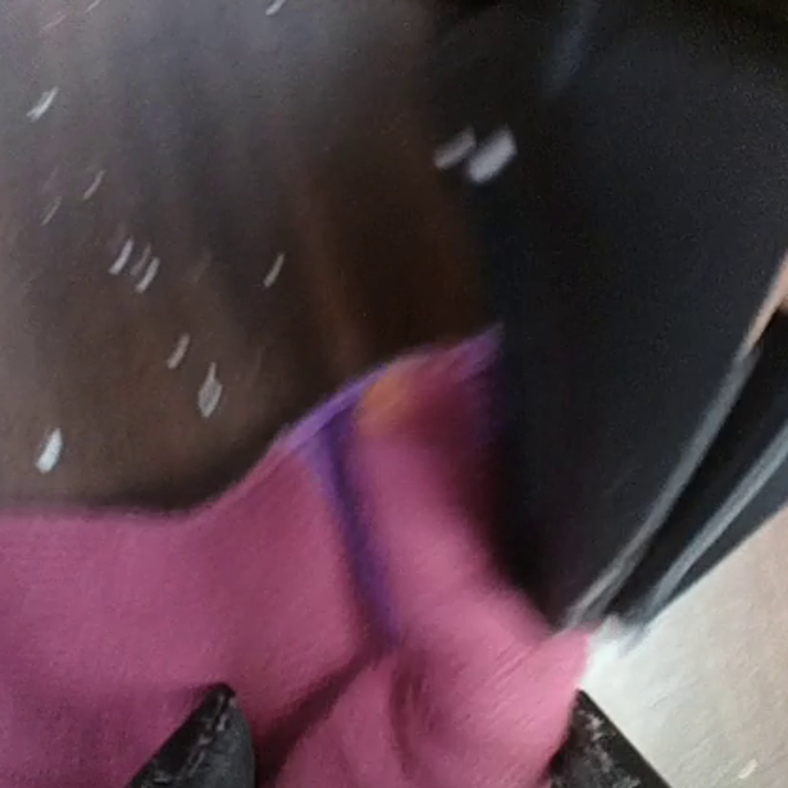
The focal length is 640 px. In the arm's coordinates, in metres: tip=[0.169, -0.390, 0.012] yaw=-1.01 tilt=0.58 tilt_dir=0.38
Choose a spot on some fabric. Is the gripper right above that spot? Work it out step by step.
Fabric: at (4, 660)
Where the gripper would land: (394, 724)
Gap right in the image: about -0.065 m
Gap up in the image: about 0.007 m
Image right, in the arm's axes = (cos(yaw), sin(yaw)) = (cos(-1.01), sin(-1.01)) = (0.532, -0.847)
Image up, in the arm's axes = (-sin(yaw), cos(yaw)) = (0.847, 0.532)
Move = gap right * image right + gap up * image up = -0.065 * (0.532, -0.847) + 0.007 * (0.847, 0.532) = (-0.029, 0.059) m
Target = tip + move = (0.169, -0.390) + (-0.029, 0.059) = (0.140, -0.331) m
Distance to move = sqrt((-0.029)^2 + 0.059^2) = 0.066 m
Lined up (within 0.02 m)? 0.066 >= 0.02, so no
